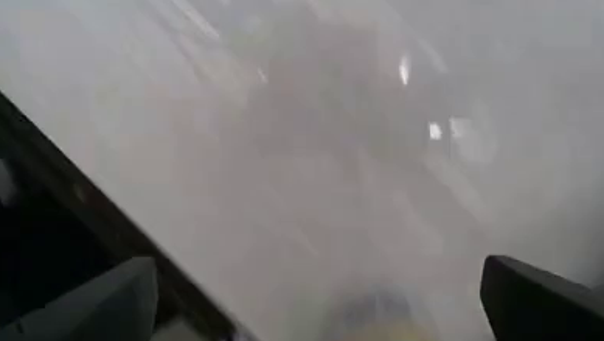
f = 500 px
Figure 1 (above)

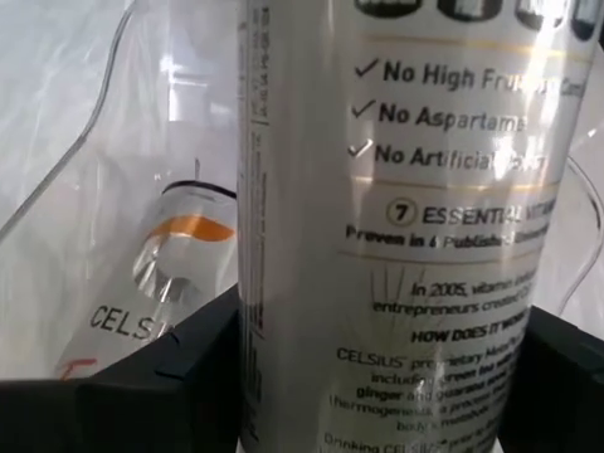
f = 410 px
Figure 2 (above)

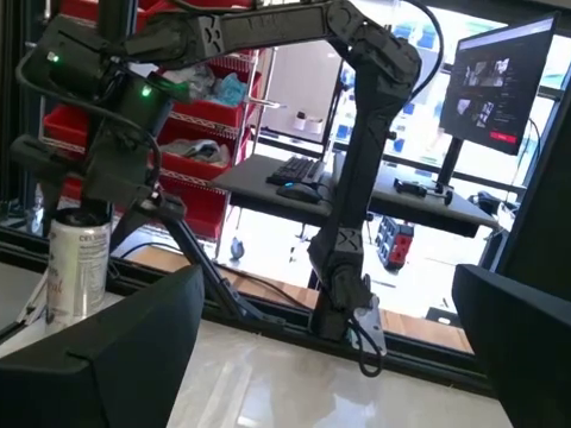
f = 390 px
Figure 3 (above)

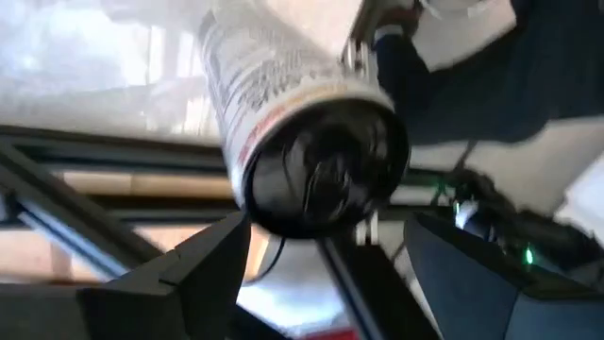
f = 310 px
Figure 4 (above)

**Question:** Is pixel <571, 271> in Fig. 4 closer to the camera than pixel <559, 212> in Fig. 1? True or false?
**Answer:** False.

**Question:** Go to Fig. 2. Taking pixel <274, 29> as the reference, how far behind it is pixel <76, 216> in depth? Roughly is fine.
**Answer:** ~6 inches.

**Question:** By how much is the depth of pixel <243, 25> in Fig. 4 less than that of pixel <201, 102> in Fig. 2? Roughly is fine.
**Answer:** 5 inches.

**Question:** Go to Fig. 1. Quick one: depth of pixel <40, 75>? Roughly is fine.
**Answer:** ~10 inches.

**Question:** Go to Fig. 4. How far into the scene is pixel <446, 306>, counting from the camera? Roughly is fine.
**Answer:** ~3 inches.

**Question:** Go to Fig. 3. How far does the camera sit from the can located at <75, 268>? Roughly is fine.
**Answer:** ~16 inches.

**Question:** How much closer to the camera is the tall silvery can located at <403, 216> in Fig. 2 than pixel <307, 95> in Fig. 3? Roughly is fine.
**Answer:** 110 inches.

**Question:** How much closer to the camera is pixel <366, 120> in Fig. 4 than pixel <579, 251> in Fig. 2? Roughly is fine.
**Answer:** 8 inches.

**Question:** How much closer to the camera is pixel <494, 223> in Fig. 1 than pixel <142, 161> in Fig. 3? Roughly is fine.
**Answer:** 6 inches.

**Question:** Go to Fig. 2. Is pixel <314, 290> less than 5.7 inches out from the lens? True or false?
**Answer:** True.

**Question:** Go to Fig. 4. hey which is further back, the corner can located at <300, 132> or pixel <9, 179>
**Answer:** Pixel <9, 179>.

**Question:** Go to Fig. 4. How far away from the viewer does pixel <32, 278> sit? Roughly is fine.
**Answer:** ~10 inches.

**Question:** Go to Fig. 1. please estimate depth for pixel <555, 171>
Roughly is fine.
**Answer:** ~9 inches.

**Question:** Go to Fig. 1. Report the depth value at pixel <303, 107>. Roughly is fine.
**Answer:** ~10 inches.

